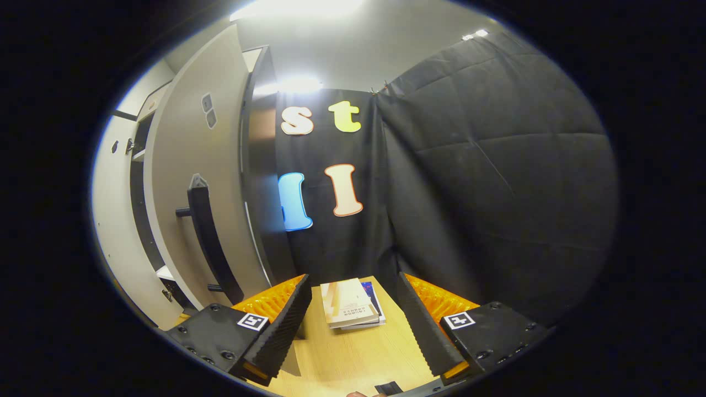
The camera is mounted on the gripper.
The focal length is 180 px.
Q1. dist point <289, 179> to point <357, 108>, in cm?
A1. They're about 70.5 cm apart.

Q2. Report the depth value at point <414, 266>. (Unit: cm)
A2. Its depth is about 87.1 cm.

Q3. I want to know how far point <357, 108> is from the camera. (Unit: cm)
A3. 101.5 cm.

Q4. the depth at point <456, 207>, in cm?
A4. It's roughly 62.1 cm from the lens.

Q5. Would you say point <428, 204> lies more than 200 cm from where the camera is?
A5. No.

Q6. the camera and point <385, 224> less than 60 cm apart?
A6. No.

